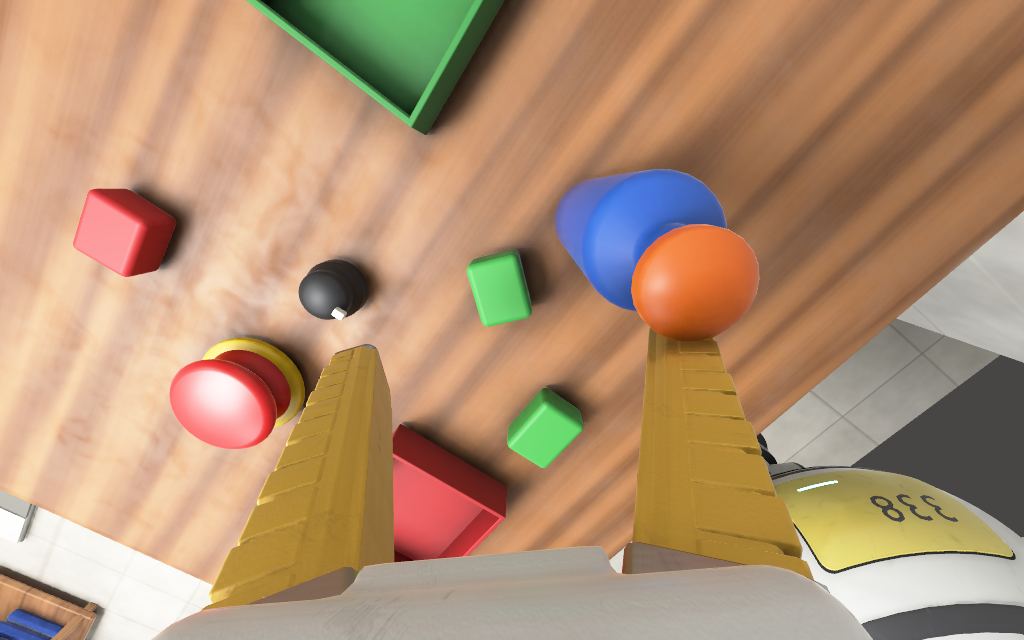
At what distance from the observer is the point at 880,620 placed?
27.2 centimetres

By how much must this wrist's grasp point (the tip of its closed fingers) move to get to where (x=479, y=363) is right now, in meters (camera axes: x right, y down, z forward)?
(-0.028, 0.022, 0.136)

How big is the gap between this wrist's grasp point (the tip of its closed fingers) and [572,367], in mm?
146

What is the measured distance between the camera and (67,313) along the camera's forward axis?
0.298 m

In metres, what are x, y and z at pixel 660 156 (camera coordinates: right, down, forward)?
(0.101, -0.111, 0.247)

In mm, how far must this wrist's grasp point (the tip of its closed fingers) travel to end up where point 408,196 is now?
158

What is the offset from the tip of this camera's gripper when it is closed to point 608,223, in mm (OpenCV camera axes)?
(34, -50, -34)

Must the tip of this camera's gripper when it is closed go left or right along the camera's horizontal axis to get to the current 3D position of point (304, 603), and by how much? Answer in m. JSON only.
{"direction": "left", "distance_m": 0.028}

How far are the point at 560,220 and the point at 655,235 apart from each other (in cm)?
11.3

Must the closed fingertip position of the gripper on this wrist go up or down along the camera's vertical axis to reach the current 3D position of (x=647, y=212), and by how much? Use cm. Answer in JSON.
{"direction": "up", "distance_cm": 5.3}

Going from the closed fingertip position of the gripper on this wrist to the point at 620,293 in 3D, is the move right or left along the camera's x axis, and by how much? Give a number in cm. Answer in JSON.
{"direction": "right", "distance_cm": 4.1}

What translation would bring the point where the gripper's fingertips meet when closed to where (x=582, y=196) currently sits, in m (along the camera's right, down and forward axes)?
(0.034, -0.077, 0.013)

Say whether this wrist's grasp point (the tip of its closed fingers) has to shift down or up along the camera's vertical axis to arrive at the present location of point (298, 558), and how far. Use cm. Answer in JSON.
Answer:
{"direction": "down", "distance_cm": 2.7}

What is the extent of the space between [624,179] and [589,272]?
0.037 m

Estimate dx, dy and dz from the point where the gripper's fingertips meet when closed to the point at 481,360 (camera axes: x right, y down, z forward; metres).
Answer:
(-0.027, 0.019, 0.135)

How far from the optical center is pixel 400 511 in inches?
13.98

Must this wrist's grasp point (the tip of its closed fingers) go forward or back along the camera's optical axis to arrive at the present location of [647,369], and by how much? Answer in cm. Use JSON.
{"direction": "back", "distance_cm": 5.7}

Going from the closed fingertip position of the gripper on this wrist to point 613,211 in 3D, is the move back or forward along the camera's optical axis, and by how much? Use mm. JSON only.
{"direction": "back", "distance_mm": 35}

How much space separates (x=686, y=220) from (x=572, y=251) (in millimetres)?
61

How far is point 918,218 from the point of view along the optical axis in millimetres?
256
